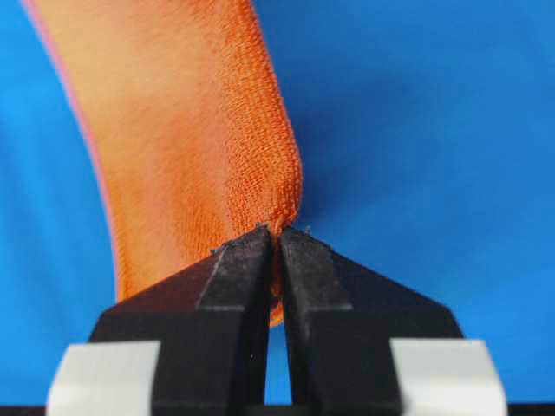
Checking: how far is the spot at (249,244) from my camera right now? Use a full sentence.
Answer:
The distance from the camera to the spot at (249,244) is 13.1 cm.
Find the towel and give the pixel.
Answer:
(186,156)
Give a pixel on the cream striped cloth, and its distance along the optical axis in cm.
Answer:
I can't spot any cream striped cloth.
